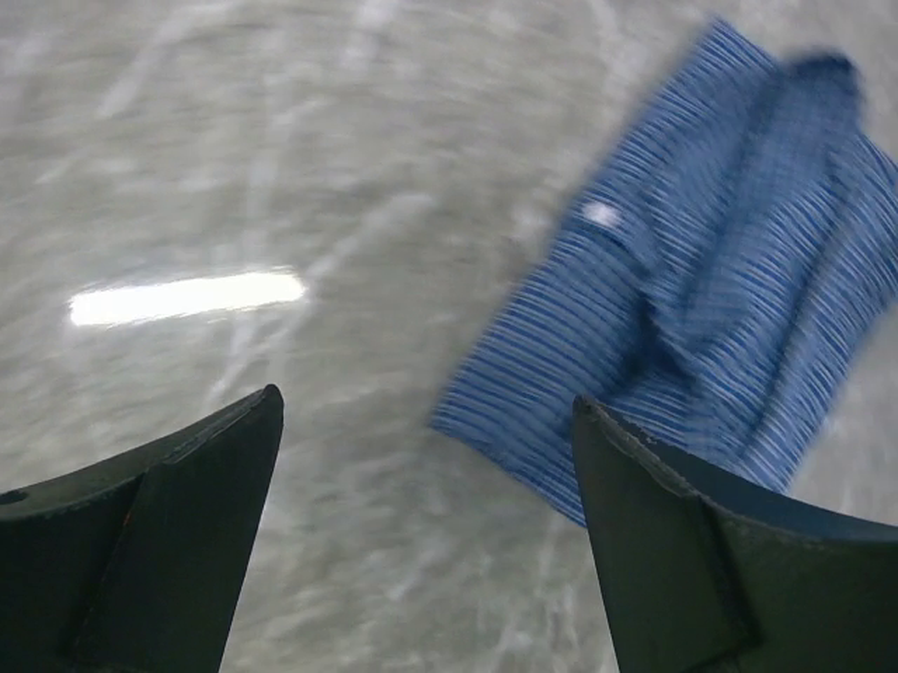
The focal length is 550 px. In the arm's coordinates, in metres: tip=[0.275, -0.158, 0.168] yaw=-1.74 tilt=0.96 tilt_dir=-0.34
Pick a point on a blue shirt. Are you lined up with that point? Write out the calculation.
Blue shirt: at (702, 309)
Spot straight below the gripper: (369, 388)
Offset right in the image ≈ 0.171 m
Offset up in the image ≈ 0.045 m
Image right, in the arm's axes = (cos(yaw), sin(yaw)) = (cos(-1.74), sin(-1.74)) = (-0.168, -0.986)
Image up, in the arm's axes = (-sin(yaw), cos(yaw)) = (0.986, -0.168)
Move = offset right × image right + offset up × image up = 0.171 × (-0.168, -0.986) + 0.045 × (0.986, -0.168) = (0.016, -0.176) m
Goal = tip + move = (0.275, -0.158) + (0.016, -0.176) = (0.291, -0.334) m
Length of the move = √(0.016² + (-0.176)²) = 0.177 m
Lined up (within 0.02 m)? 0.177 ≥ 0.02, so no
